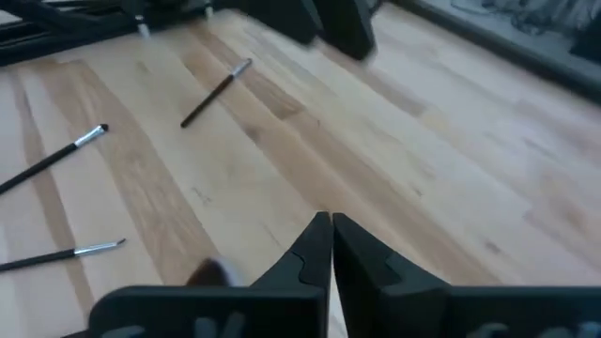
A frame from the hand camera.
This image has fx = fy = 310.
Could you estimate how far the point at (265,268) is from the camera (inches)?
9.3
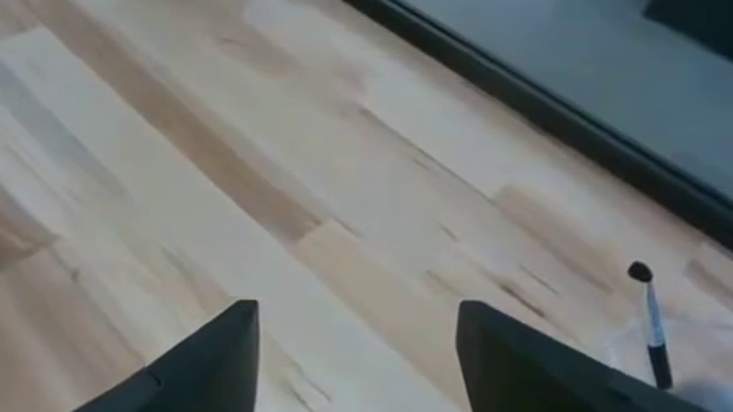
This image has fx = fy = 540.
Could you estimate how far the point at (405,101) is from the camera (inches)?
16.2
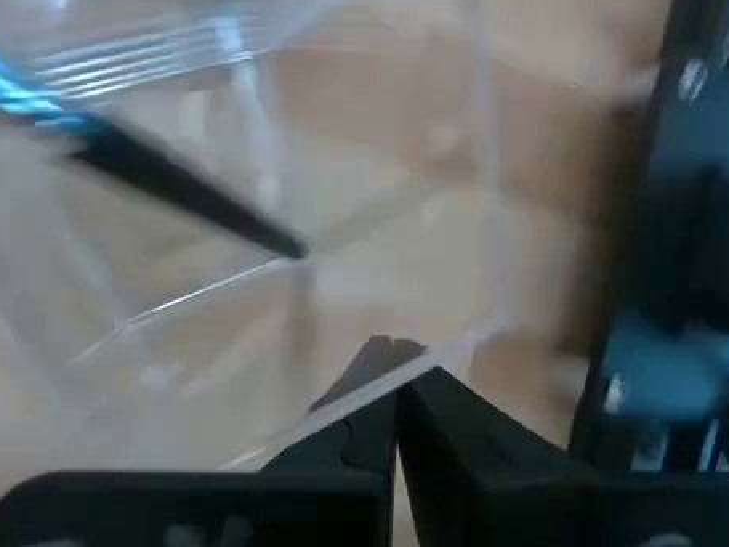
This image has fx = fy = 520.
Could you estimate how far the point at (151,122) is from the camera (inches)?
4.8
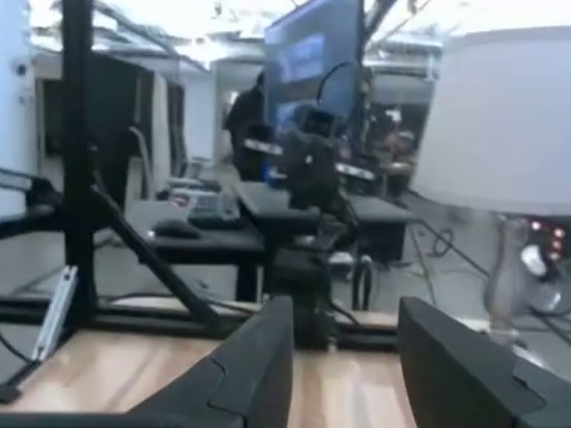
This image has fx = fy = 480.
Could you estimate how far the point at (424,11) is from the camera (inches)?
175.9
